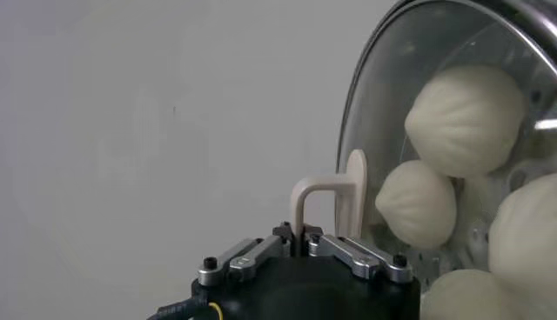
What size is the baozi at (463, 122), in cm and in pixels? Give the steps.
True span ≈ 7.1 cm
Edge pixels: (439, 171), (492, 67)
Span in the image = √((492 − 439)² + (171 − 67)²) = 117 px
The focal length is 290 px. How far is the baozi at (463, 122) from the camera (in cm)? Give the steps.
Depth = focal length × true span / span in the image = 290 × 7.1 / 117 = 17.6 cm
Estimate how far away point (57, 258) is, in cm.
47.0
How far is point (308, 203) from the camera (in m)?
0.48
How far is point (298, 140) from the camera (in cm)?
47.4
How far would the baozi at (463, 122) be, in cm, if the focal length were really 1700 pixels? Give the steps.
Depth = focal length × true span / span in the image = 1700 × 7.1 / 117 = 103.2 cm
